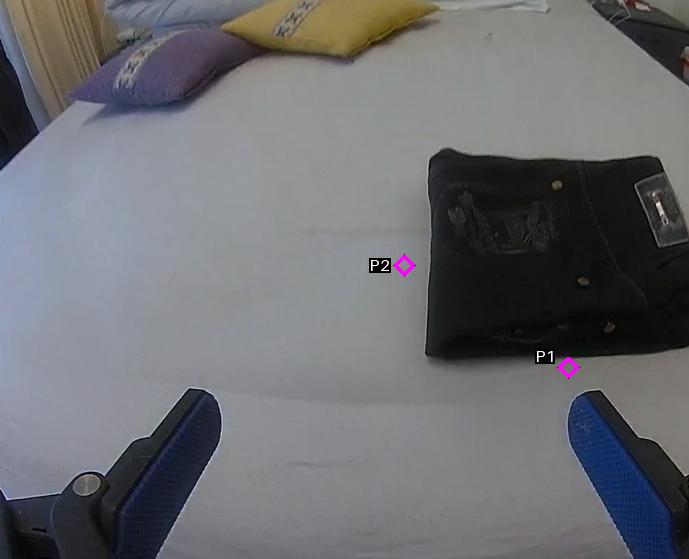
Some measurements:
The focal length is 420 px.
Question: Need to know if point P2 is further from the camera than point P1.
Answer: yep

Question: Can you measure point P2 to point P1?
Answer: approx. 16.6 centimetres

